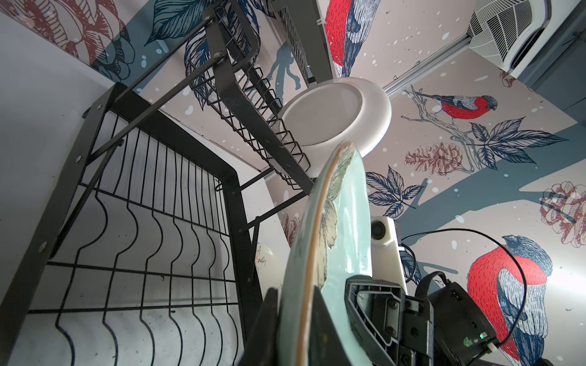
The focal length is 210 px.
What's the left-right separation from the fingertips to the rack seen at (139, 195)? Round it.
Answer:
Left 9 inches.
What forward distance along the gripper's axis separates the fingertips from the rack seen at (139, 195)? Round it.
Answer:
8 inches.
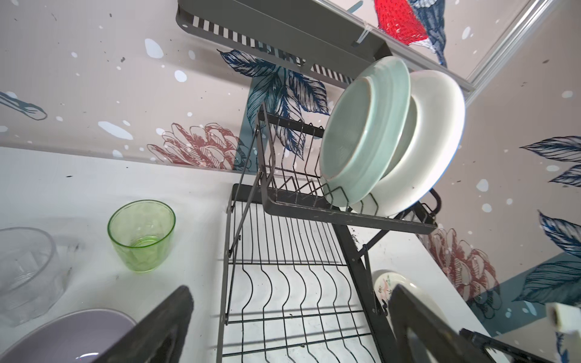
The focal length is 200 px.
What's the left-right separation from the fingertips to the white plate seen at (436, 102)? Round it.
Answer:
Right 6 inches.
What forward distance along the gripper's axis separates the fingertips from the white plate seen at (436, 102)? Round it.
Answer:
7 inches.
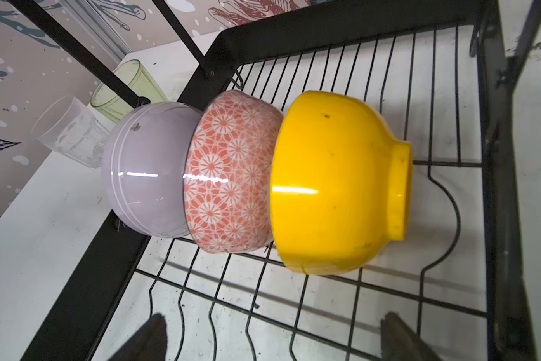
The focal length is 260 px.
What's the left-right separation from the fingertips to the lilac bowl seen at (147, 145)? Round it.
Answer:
Left 3 inches.
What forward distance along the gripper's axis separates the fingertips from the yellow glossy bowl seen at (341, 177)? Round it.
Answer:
2 inches.
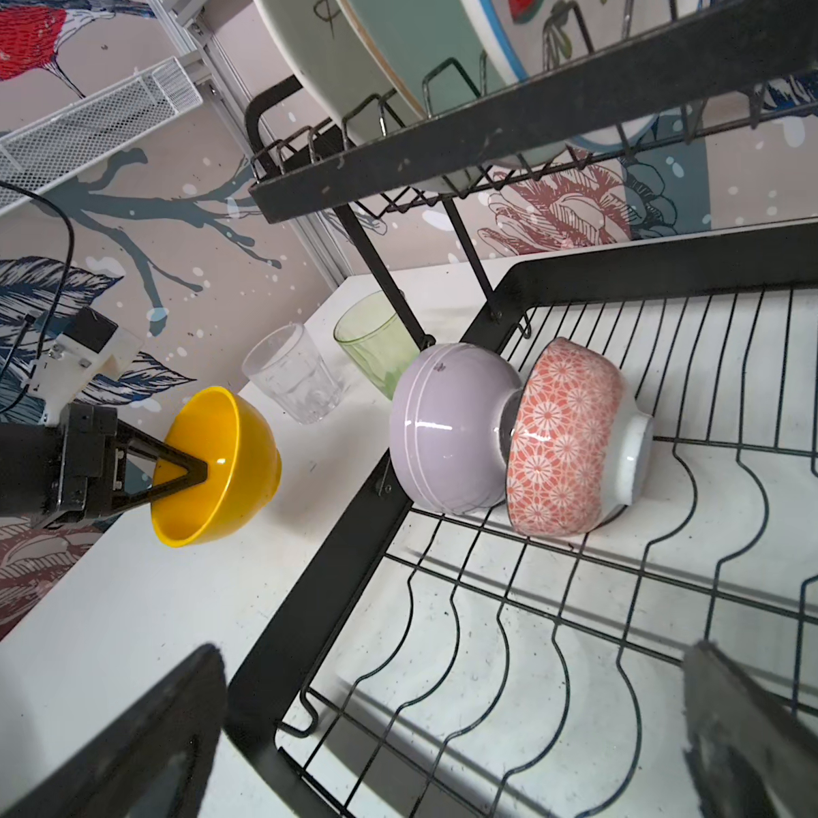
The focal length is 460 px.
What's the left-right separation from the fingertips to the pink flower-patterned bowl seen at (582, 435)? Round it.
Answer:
Right 3 inches.
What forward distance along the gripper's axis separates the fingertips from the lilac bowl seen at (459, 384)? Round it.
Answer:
8 inches.
